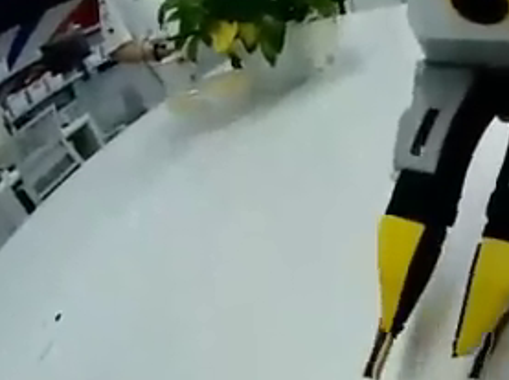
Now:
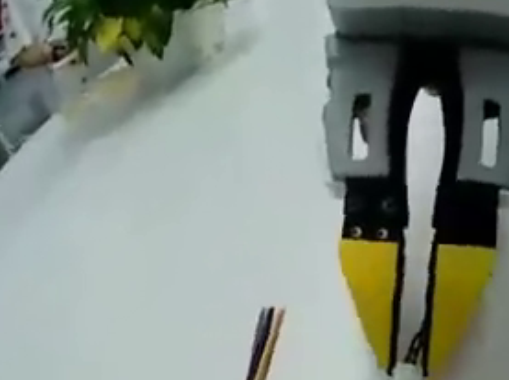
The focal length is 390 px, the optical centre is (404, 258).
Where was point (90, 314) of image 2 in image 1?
[200, 288]
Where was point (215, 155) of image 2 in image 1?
[333, 160]
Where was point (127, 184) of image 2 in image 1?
[241, 177]
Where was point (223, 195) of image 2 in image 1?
[343, 196]
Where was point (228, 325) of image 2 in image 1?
[348, 309]
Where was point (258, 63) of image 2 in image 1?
[368, 80]
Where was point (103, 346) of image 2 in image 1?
[213, 317]
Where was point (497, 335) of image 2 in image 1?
out of view
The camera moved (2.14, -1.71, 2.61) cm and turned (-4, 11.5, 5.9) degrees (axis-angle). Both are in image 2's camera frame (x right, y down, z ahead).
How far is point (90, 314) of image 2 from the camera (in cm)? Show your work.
Match in image 1: (200, 288)
Lens distortion: too large to triangulate
Estimated depth ~ 22.1 cm
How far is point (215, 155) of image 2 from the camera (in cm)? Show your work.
Match in image 1: (333, 160)
Lens distortion: too large to triangulate
Estimated depth ~ 34.0 cm
